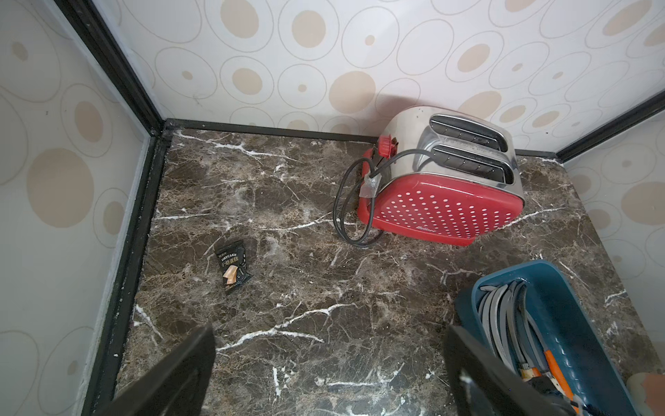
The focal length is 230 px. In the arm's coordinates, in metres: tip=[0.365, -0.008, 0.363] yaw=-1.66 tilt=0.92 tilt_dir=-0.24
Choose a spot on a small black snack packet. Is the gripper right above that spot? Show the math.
Small black snack packet: at (232, 257)
Going straight down, the gripper lands at: (290, 328)
Gap right in the image: about -0.112 m
Gap up in the image: about 0.106 m
Image right, in the arm's axes = (cos(yaw), sin(yaw)) = (cos(-1.66), sin(-1.66)) = (-0.089, -0.996)
Image up, in the arm's axes = (-sin(yaw), cos(yaw)) = (0.996, -0.089)
Move = gap right * image right + gap up * image up = -0.112 * (-0.089, -0.996) + 0.106 * (0.996, -0.089) = (0.116, 0.102) m
Target = tip + move = (0.365, -0.008) + (0.116, 0.102) = (0.481, 0.094) m
Distance to move = sqrt(0.116^2 + 0.102^2) = 0.154 m
Lined up (within 0.02 m)? 0.154 >= 0.02, so no
